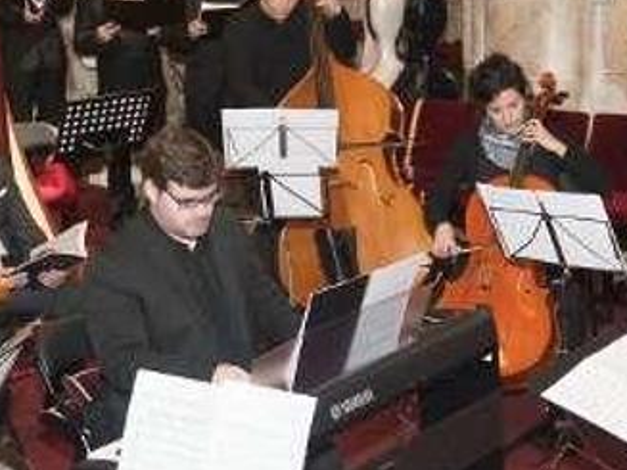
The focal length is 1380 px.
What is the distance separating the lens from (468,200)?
6.04 m

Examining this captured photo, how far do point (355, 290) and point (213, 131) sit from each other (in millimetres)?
5342

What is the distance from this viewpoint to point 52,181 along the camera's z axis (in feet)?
26.0

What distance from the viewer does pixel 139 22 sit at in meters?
8.34

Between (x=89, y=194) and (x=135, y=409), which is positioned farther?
(x=89, y=194)

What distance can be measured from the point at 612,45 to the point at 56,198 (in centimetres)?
340

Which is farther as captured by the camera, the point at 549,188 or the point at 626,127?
the point at 626,127

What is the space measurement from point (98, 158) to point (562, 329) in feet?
15.7

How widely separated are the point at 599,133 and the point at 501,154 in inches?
59.3

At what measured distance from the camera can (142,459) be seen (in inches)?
115

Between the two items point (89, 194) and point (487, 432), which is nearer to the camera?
point (487, 432)

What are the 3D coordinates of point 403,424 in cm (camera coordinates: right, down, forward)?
(38, 79, 571)

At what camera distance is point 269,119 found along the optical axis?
612 cm

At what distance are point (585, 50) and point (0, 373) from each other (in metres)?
5.17

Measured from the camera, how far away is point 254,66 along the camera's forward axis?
813 cm

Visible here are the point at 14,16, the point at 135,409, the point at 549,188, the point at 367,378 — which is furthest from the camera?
the point at 14,16

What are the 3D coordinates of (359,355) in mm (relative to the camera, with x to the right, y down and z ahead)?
(132, 348, 3954)

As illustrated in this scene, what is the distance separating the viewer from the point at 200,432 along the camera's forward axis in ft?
9.44

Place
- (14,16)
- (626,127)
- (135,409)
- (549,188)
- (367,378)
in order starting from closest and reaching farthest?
(135,409) < (367,378) < (549,188) < (626,127) < (14,16)

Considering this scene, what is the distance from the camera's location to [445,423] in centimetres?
432

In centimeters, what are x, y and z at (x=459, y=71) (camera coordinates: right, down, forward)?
(109, -122, 1042)

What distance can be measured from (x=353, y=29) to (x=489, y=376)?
5.13m

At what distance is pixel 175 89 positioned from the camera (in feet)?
34.2
